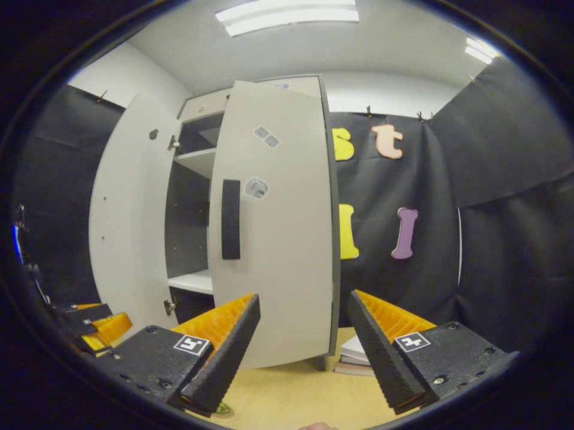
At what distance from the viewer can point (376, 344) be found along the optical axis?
7.2cm

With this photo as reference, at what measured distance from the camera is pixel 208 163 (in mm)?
605

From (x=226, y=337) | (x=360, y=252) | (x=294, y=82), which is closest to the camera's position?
(x=226, y=337)

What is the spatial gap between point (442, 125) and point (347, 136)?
62.7 centimetres

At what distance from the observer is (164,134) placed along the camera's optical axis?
0.45 metres

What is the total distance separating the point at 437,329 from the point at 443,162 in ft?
3.77

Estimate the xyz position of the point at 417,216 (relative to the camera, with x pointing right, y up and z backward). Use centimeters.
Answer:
(65.8, -0.4, -80.8)

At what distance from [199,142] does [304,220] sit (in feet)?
1.90

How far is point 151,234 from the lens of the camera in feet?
1.46

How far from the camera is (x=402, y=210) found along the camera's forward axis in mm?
828

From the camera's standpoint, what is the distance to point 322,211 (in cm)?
40.4

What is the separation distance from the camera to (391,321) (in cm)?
8.5

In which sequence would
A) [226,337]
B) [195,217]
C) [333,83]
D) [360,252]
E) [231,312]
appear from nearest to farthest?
[226,337], [231,312], [195,217], [360,252], [333,83]

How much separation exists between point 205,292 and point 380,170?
3.186ft

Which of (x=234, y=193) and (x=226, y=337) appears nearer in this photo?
(x=226, y=337)

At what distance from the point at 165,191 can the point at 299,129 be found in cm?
44.3

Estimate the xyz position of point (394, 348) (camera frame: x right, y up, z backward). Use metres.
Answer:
(0.051, -0.073, -0.059)

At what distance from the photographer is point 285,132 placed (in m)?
0.39

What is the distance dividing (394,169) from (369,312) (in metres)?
0.99

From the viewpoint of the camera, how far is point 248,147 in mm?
360

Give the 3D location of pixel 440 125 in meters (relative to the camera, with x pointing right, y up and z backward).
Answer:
(0.903, 0.626, -0.737)

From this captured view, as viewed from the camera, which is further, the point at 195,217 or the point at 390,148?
the point at 390,148

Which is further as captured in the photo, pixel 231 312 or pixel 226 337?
pixel 231 312
